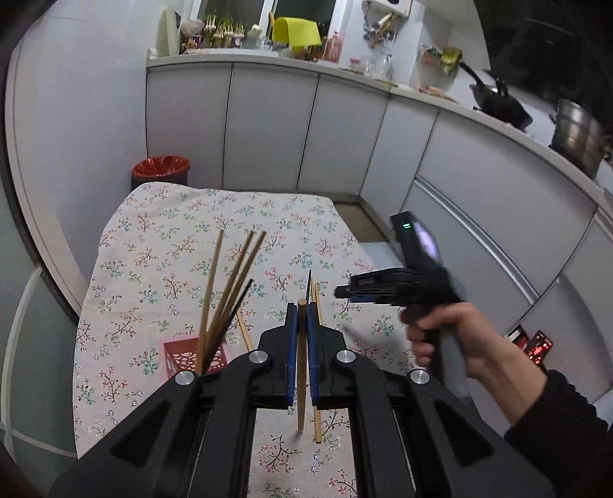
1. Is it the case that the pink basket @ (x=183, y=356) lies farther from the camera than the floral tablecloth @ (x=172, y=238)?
nope
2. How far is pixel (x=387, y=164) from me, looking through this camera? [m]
approximately 1.103 meters
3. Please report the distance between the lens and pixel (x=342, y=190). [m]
approximately 1.347 meters
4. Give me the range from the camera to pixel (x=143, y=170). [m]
approximately 0.792 meters
